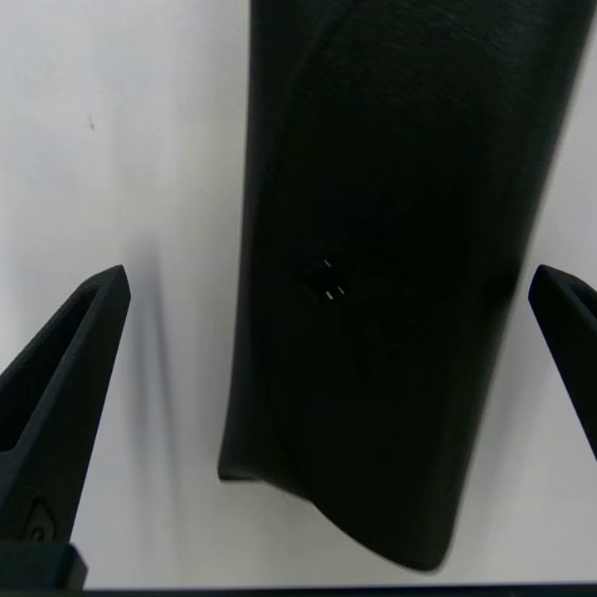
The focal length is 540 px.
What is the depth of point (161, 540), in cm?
19.0
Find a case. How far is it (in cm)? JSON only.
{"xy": [404, 166], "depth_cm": 10.6}
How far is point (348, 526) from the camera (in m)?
0.147
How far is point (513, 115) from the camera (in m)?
0.101
